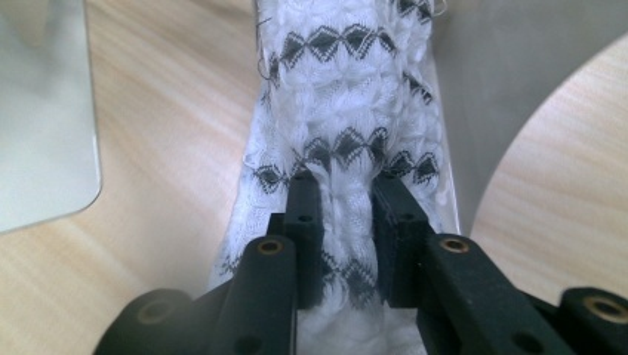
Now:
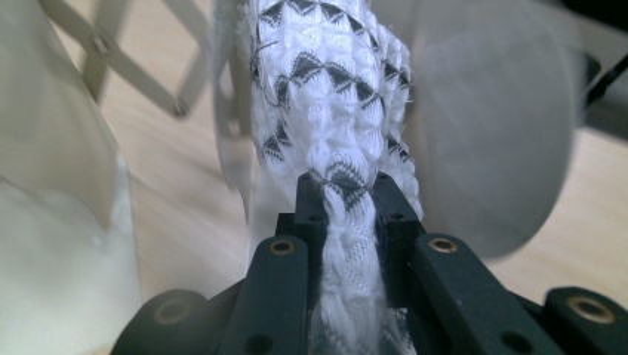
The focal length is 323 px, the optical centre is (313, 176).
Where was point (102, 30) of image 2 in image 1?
out of view
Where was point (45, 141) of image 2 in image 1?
out of view
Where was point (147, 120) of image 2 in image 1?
out of view
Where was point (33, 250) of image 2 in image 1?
out of view
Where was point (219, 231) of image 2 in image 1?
[217, 79]
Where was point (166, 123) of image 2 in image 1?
out of view
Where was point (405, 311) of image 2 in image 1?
on the gripper
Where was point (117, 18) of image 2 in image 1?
out of view
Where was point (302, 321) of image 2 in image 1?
on the gripper
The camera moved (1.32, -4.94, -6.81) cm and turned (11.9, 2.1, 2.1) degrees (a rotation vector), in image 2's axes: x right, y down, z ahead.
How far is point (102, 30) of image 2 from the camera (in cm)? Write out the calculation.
In image 1: out of view, so can't triangulate
Depth ~ 17.3 cm
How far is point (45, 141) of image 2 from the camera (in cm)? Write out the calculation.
In image 1: out of view, so can't triangulate
Depth ~ 13.9 cm
